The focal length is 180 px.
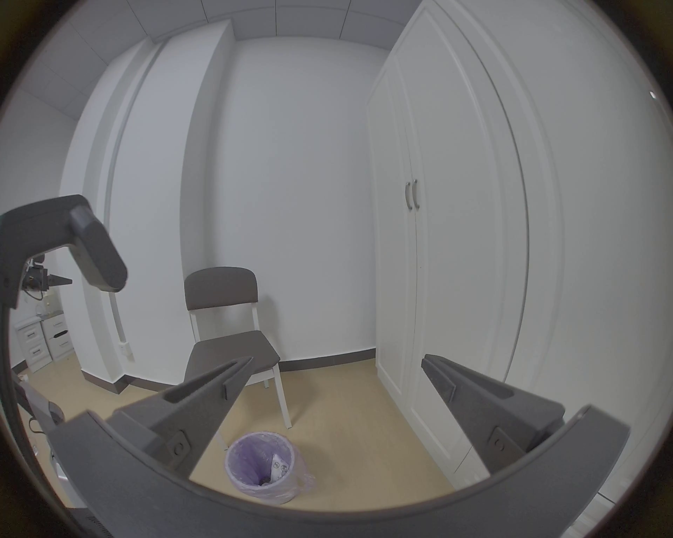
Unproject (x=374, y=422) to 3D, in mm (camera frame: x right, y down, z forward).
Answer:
(193, 774, 741)

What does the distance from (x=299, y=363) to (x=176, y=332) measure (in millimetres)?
833

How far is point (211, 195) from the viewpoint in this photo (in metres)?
0.992

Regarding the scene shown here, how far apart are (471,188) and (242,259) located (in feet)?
3.891

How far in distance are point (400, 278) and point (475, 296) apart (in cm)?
39.1

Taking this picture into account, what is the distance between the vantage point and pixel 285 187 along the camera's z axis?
108.8cm

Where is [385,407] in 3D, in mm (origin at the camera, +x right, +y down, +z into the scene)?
(270, 761, 837)

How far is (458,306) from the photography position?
45.2 centimetres

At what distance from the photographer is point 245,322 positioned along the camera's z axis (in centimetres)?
111.8

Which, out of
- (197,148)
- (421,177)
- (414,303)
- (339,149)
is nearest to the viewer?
(421,177)

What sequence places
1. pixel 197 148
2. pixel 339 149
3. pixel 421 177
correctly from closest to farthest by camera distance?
pixel 421 177
pixel 197 148
pixel 339 149

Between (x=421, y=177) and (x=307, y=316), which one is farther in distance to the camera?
(x=307, y=316)

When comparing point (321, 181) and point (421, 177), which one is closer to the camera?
point (421, 177)

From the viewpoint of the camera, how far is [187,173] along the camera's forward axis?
760 millimetres

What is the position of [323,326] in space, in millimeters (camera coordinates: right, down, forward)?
(-89, 398, 1230)

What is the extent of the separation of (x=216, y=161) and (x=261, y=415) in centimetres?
157.8

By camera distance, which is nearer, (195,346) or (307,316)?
(195,346)

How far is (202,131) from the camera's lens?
32.18 inches

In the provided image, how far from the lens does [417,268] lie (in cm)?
64.1

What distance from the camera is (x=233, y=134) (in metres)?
0.967

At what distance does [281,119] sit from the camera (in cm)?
102.2

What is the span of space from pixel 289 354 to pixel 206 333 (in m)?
0.574

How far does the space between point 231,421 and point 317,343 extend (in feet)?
2.417
